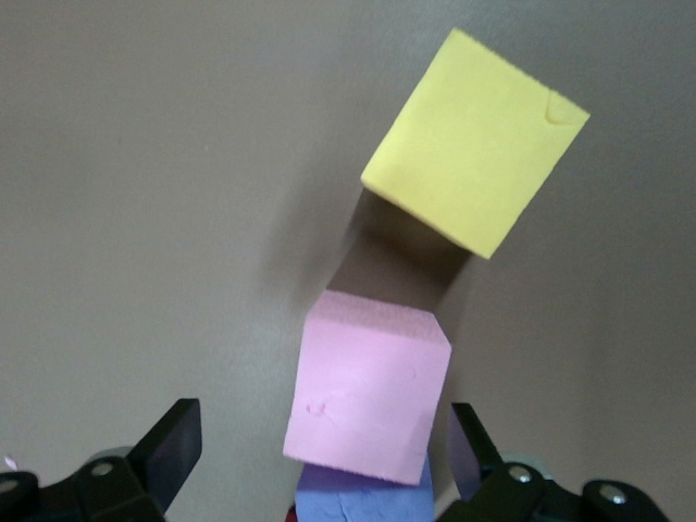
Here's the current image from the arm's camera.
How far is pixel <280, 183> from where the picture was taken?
0.222 meters
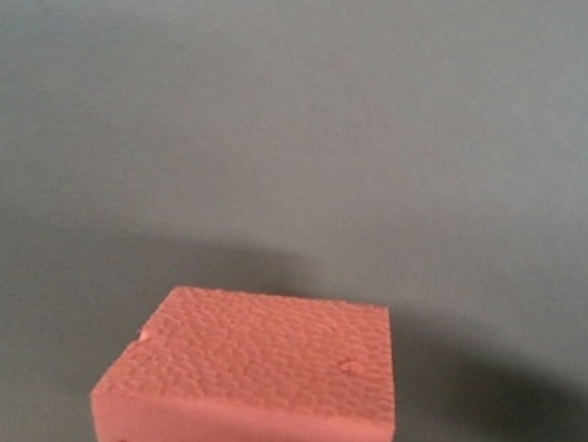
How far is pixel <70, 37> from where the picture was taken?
0.222 meters
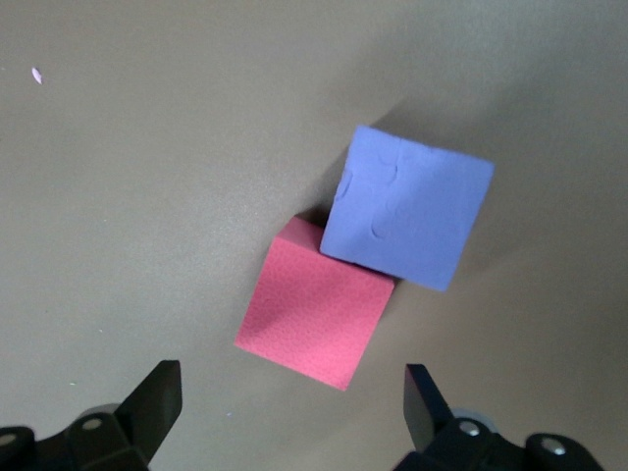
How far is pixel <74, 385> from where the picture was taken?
0.272 meters
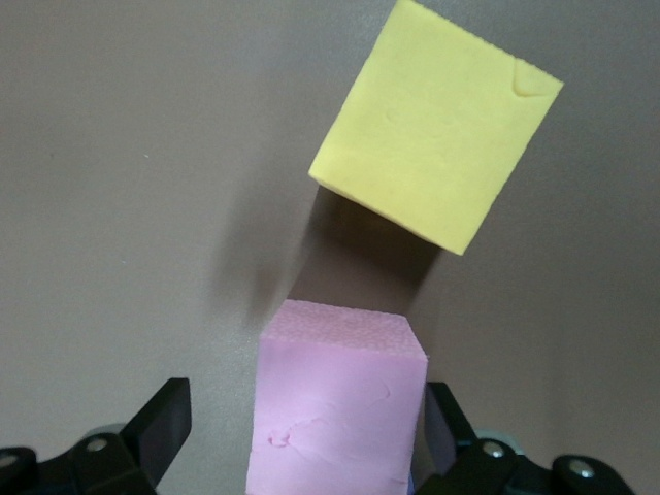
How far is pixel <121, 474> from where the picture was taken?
0.088 meters
